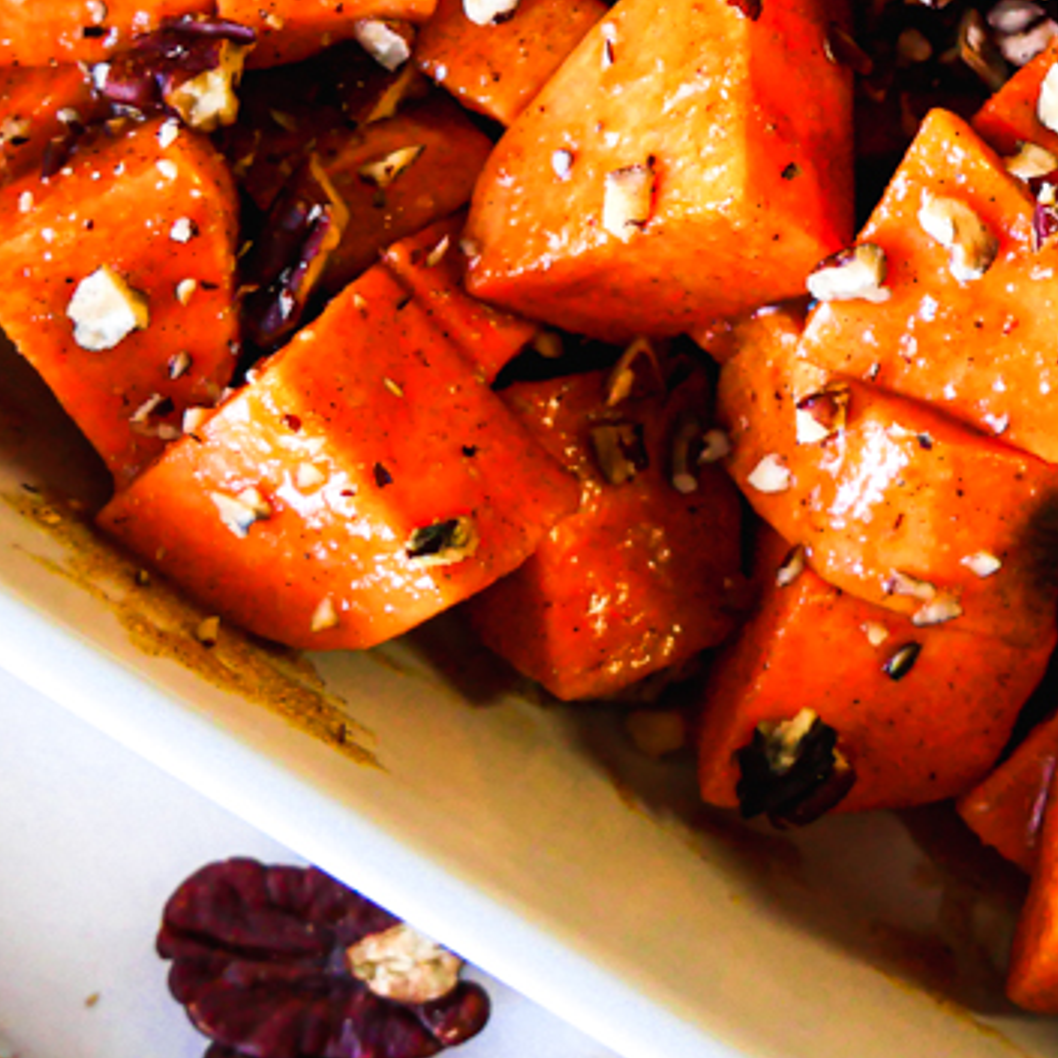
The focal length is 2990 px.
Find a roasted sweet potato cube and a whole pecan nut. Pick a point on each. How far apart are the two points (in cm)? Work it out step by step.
Roasted sweet potato cube: pixel (347, 482), depth ≈ 25.9 cm
Whole pecan nut: pixel (308, 969), depth ≈ 30.7 cm
Offset across the image ≈ 5.7 cm
Depth offset = 30.7 - 25.9 = 4.8 cm
Total distance = sqrt(offset across the image^2 + depth offset^2) = sqrt(5.7^2 + 4.8^2) = 7.5 cm
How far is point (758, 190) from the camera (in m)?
0.254
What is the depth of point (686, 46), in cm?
25.9
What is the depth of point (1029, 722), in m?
0.284
